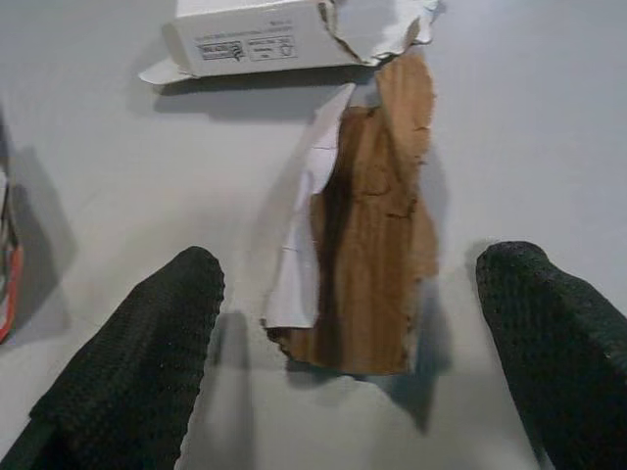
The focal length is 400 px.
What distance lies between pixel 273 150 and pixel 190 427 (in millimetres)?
93

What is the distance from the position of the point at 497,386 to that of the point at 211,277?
0.07 m

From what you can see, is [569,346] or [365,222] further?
[365,222]

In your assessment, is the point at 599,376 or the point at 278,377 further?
the point at 278,377

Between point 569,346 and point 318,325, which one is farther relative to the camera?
point 318,325

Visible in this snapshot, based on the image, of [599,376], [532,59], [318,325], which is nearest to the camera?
[599,376]

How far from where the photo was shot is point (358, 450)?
0.09 m

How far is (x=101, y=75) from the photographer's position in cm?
19.3

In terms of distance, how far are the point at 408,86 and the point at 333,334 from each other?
0.07 m

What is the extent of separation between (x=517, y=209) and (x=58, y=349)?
5.51 inches

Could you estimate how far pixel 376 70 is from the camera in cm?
15.6

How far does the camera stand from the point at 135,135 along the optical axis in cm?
16.4

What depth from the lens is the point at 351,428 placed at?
0.09m

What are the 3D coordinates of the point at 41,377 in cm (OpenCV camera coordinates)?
(-7.9, 4.0, 11.2)

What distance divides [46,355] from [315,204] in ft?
0.30

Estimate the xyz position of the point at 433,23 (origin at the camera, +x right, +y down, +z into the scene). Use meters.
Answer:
(0.047, -0.089, 0.164)

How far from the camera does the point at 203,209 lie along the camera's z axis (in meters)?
0.14

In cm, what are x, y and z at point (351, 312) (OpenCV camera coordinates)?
(0.7, 1.8, 9.4)

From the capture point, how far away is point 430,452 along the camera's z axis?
8.7cm

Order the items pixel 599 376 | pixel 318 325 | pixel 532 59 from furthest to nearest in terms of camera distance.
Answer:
pixel 532 59
pixel 318 325
pixel 599 376

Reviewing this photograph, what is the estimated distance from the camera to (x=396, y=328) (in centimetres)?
8.6

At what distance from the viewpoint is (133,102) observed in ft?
0.58

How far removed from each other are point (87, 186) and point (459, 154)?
137 millimetres
